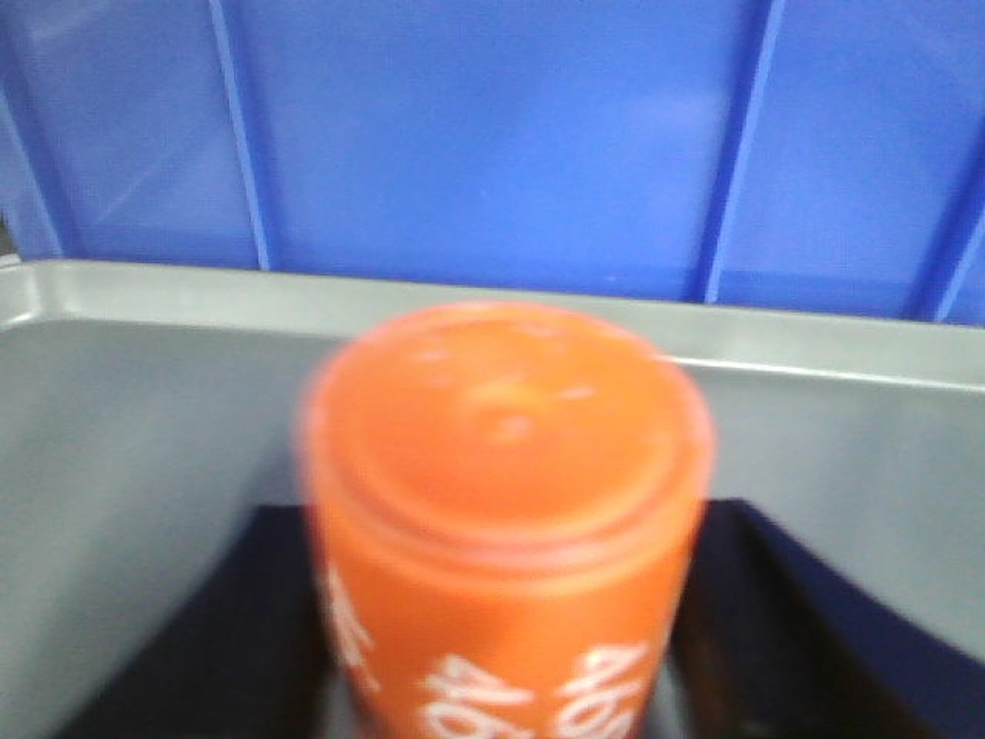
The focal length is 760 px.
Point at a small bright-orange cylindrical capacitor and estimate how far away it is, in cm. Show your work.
Location: (508, 454)
Opposite edges: (311, 521), (699, 521)
Size in pixels = 699 - 311 = 388 px
Actual size ≈ 4.0 cm
Distance = focal length × actual size / size in pixels = 760 × 4.0 / 388 = 7.8 cm
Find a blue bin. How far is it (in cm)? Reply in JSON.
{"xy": [736, 153], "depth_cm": 21.7}
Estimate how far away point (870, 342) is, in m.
0.234
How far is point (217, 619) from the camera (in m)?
0.076
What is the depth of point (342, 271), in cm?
24.3
